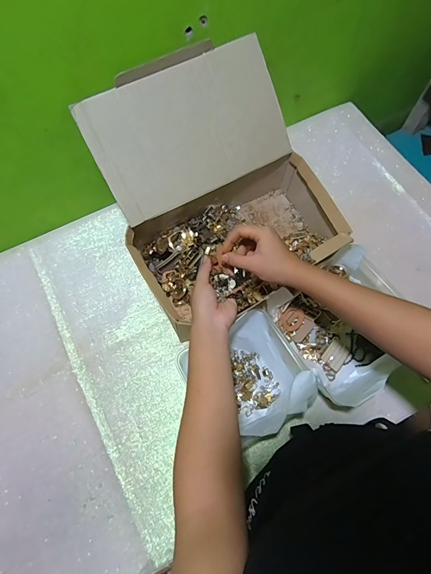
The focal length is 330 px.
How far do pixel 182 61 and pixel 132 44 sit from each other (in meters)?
0.08

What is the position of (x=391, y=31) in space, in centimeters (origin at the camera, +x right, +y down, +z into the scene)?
(37.0, -53.6, 68.6)

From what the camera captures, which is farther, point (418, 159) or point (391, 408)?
point (418, 159)

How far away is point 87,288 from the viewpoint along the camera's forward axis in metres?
0.61

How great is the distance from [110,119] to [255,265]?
31.4 centimetres

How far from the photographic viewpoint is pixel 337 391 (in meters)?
0.51

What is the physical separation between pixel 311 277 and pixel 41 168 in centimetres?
46.8

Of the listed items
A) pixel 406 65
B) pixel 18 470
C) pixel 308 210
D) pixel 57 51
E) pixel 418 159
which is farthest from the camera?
pixel 418 159

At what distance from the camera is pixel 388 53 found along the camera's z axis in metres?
0.73

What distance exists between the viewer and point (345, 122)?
73.6cm

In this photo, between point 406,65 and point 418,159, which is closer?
point 406,65

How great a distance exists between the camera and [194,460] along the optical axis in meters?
0.33

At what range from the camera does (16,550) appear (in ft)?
1.52

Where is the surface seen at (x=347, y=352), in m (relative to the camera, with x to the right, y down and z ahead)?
(0.222, 0.110, 0.551)

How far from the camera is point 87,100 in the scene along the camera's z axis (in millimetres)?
479

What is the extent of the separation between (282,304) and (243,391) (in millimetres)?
159

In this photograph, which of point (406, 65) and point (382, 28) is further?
point (406, 65)

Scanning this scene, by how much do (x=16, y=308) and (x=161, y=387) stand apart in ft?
1.02

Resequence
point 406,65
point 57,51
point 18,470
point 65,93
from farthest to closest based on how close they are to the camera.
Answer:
point 406,65 > point 18,470 > point 65,93 > point 57,51

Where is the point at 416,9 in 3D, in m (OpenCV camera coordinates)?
(0.402, -0.555, 0.653)

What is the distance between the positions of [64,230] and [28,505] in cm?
47.6

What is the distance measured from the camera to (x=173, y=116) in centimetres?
52.1

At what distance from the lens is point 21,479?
0.50 metres
